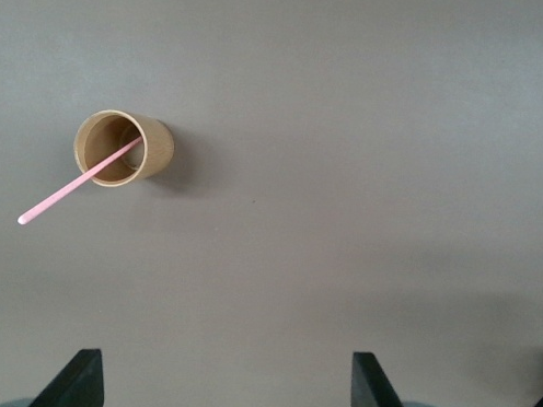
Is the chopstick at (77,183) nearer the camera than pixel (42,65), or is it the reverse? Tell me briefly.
Should be the chopstick at (77,183).
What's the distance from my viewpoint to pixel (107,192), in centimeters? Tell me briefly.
Estimated at 58.1 centimetres.
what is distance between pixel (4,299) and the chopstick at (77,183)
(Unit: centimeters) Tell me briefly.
My estimate is 30.3 centimetres.
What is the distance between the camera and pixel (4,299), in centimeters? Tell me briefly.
The depth is 60.3 centimetres.
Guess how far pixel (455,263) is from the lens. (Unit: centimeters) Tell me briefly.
Pixel (455,263) sits about 59.9 centimetres away.
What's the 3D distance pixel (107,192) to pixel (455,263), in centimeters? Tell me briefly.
Roughly 49.6 centimetres in a straight line.
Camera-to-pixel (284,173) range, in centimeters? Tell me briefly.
Close to 57.9 centimetres.
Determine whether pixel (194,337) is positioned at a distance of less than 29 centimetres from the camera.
No.
